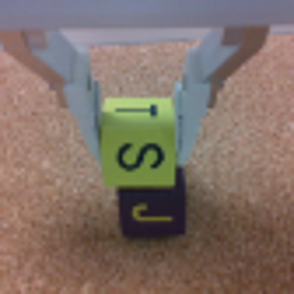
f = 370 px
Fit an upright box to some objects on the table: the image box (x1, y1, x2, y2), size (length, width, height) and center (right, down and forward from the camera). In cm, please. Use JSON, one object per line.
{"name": "dark purple letter block", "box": [119, 168, 186, 238], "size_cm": [3.5, 2.1, 3.6], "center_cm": [0.4, 3.5, 20.3]}

